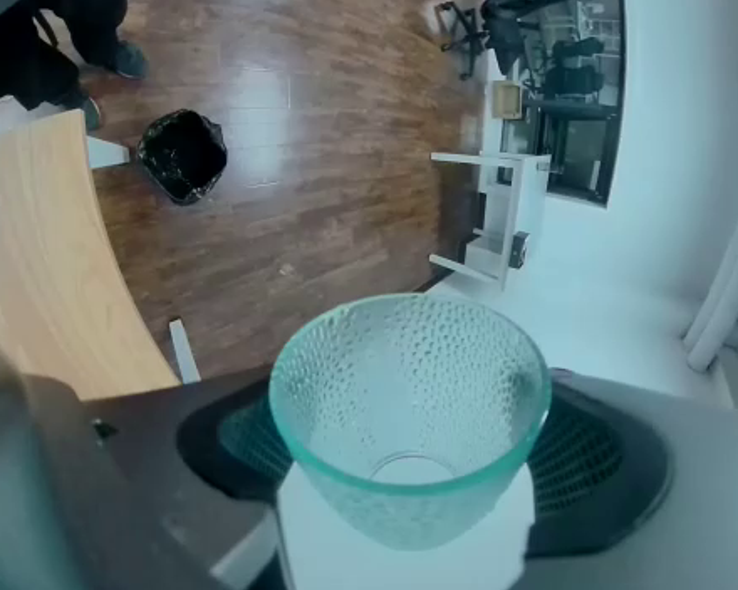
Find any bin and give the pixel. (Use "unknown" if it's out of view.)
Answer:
185,156
